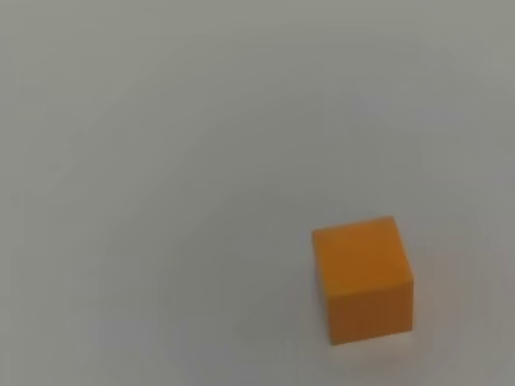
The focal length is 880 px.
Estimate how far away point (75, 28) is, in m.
0.411
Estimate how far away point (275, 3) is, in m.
0.411
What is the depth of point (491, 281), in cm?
31.3
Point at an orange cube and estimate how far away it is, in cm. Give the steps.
Position in the image: (363, 271)
Edge pixels: (322, 288), (410, 271)
Span in pixels = sqrt((410 - 322)^2 + (288 - 271)^2) = 90 px
Real span ≈ 2.9 cm
Distance from the camera = focal length * real span / span in pixels = 880 * 2.9 / 90 = 28.4 cm
